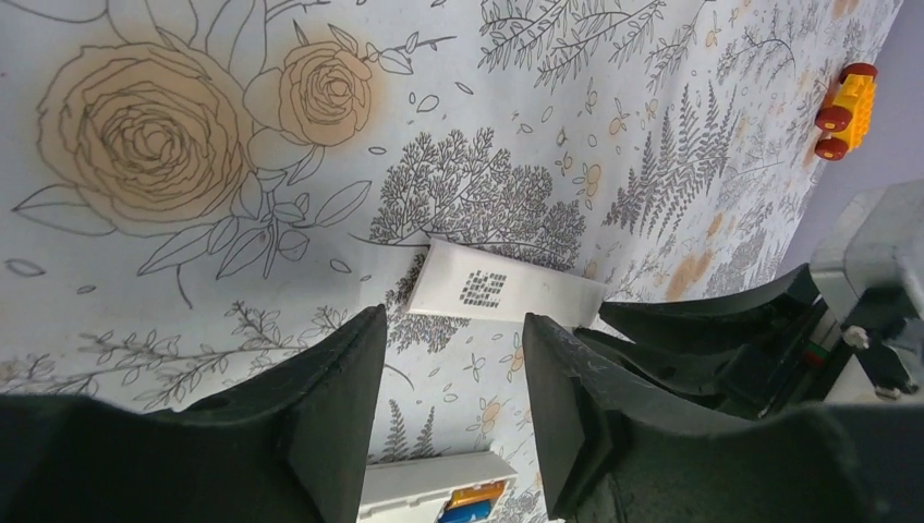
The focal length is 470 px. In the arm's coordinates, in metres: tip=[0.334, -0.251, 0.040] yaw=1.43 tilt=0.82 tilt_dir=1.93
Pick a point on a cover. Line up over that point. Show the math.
Cover: pixel (507, 292)
Where the gripper would land: (402, 289)
Error right in the picture ≈ 0.050 m
Error up in the picture ≈ -0.020 m
Picture right, in the arm's axes = (cos(yaw), sin(yaw)) = (cos(1.43), sin(1.43)) = (0.140, 0.990)
Picture up, in the arm's axes = (-sin(yaw), cos(yaw)) = (-0.990, 0.140)
Move = error right × picture right + error up × picture up = 0.050 × (0.140, 0.990) + (-0.020) × (-0.990, 0.140) = (0.027, 0.047) m
New position = tip + move = (0.334, -0.251) + (0.027, 0.047) = (0.361, -0.204) m
Length of the move = √(0.027² + 0.047²) = 0.054 m
Lined up already (within 0.02 m)? 0.054 ≥ 0.02, so no
